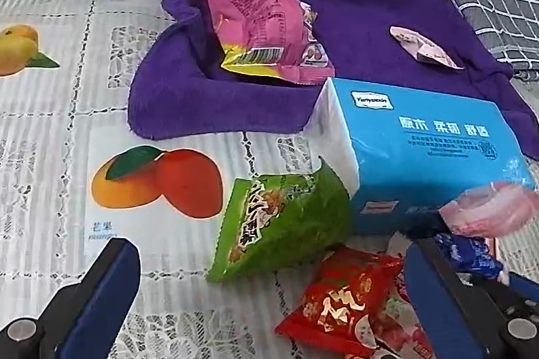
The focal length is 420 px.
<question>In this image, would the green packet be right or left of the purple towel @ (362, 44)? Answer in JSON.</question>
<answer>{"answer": "left"}</answer>
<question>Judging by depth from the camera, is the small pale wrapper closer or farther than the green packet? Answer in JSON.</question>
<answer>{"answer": "farther"}</answer>
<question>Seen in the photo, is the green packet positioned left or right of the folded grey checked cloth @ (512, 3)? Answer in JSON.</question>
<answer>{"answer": "left"}</answer>
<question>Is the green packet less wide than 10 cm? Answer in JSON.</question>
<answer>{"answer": true}</answer>
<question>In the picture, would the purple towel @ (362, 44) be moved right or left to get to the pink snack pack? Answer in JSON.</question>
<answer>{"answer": "left"}</answer>
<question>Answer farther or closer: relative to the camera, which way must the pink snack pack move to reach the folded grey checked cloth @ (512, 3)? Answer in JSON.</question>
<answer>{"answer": "farther"}</answer>
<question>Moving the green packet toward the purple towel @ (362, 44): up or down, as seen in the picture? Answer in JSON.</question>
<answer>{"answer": "up"}</answer>
